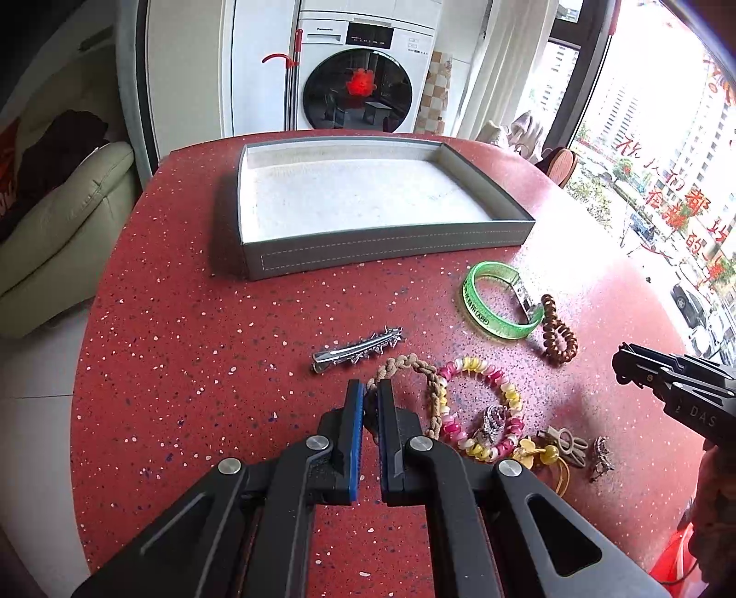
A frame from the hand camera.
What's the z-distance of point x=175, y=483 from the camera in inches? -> Approx. 4.4 inches.
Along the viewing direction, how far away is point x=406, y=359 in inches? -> Approx. 6.0 inches.
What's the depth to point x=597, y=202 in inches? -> Approx. 128.3 inches.
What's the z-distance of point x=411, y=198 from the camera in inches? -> Approx. 11.8 inches.
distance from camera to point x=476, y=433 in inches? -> Approx. 6.1 inches.
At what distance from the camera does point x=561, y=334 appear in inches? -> Approx. 8.1 inches.
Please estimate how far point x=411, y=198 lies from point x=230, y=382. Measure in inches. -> Approx. 10.2 inches.
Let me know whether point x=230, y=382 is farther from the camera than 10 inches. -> No.
